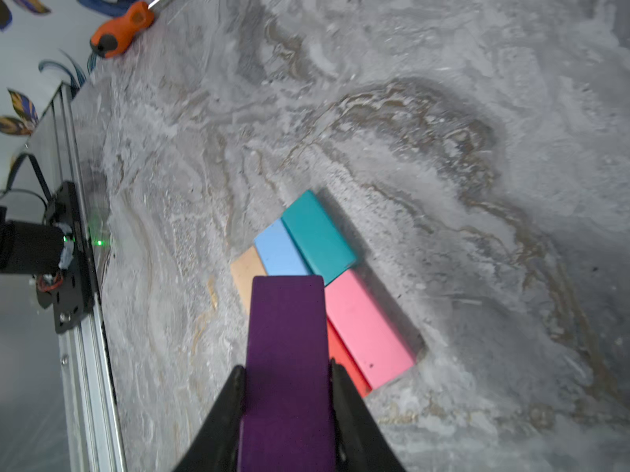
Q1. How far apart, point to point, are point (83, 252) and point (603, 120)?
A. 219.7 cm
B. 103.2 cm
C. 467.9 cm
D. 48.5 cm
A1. D.

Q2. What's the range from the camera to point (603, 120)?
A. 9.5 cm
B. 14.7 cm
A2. B.

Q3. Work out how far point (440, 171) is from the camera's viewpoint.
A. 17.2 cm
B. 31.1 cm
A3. A.

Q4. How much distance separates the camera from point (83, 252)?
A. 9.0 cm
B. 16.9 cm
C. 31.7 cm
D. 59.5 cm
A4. C.

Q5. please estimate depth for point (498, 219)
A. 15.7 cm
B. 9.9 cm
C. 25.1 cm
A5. A.

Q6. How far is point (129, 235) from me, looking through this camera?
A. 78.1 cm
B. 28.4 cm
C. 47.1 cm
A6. B.

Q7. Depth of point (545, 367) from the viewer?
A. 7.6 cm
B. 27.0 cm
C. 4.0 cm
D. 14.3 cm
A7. D.

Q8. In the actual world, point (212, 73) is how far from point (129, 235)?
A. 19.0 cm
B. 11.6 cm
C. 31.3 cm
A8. A.

